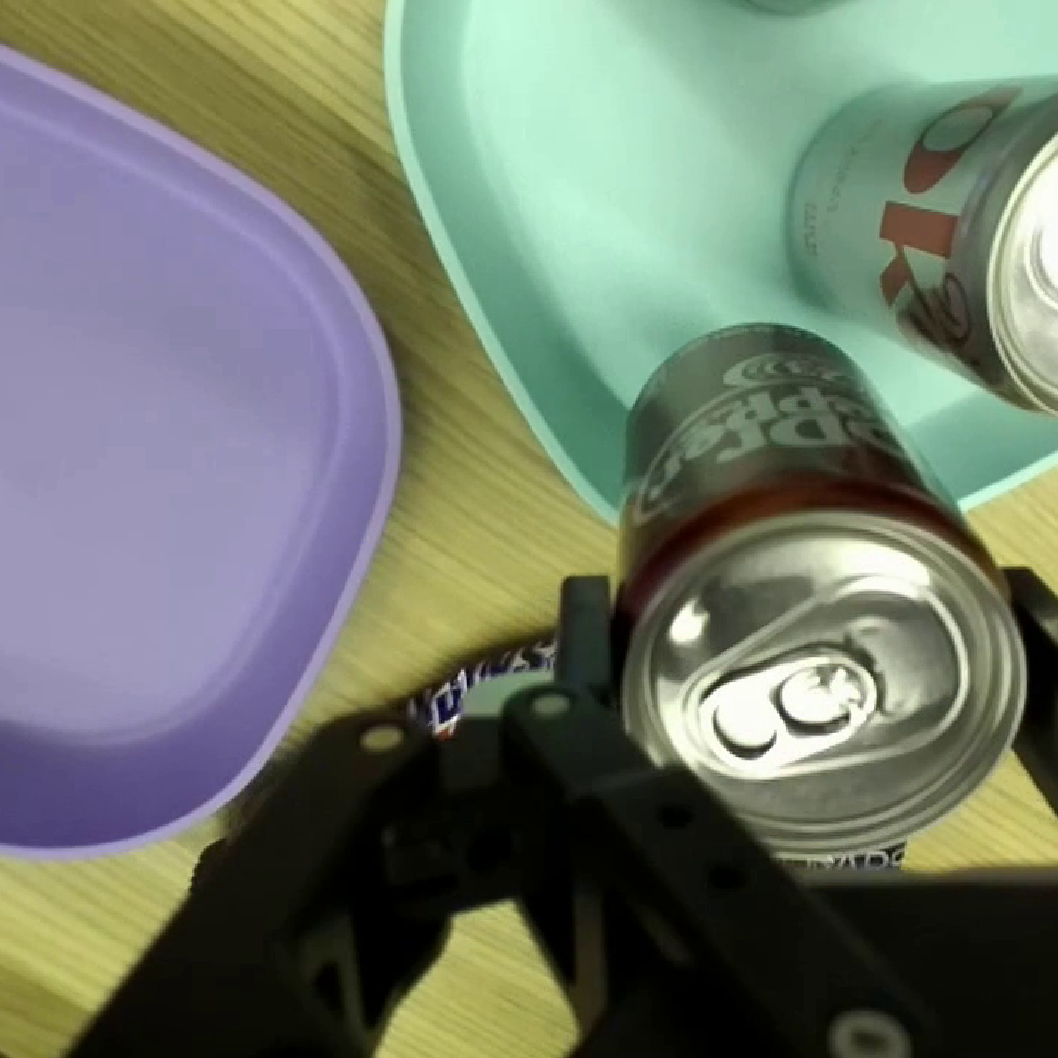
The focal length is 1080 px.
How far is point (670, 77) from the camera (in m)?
0.251
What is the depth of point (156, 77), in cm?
23.9
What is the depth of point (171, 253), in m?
0.251
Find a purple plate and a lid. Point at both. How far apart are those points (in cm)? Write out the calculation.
Purple plate: at (27, 416), depth: about 26.2 cm
Lid: at (823, 663), depth: about 14.5 cm
Difference across the image: about 17.5 cm
Depth difference = 26.2 - 14.5 = 11.7 cm
Total distance = sqrt(difference across the image^2 + depth difference^2) = sqrt(17.5^2 + 11.7^2) = 21.1 cm
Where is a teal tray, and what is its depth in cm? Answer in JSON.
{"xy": [609, 119], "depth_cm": 25.3}
